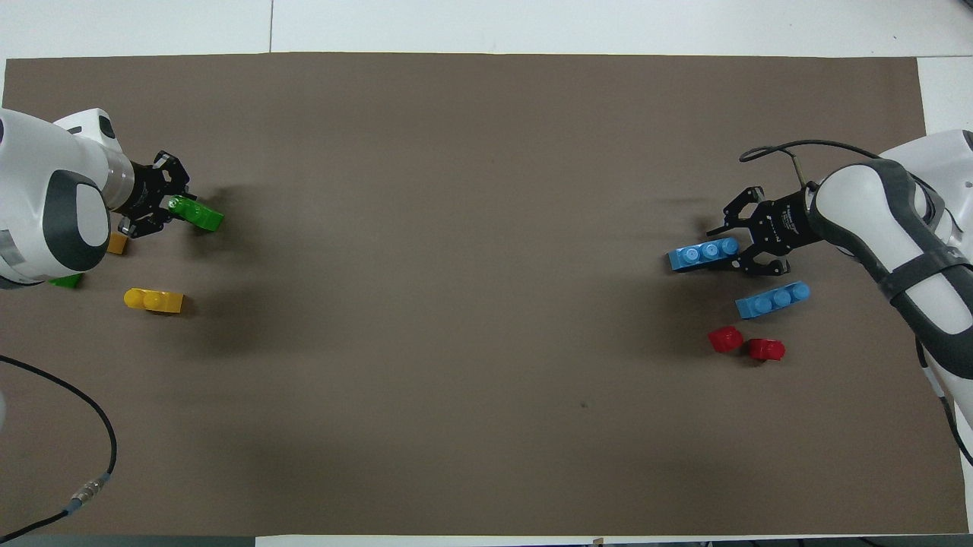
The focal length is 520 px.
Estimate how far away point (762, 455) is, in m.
0.821
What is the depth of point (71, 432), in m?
0.830
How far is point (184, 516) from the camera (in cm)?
80.9
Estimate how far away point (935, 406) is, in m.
0.833
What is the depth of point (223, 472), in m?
0.814
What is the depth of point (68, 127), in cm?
65.4
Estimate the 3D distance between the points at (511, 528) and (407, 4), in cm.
89.6
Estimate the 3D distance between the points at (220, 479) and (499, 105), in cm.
75.4
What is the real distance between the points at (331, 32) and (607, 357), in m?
0.730
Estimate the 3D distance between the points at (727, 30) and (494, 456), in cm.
82.7
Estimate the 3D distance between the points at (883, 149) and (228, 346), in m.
1.138
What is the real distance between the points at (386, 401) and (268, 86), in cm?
57.1
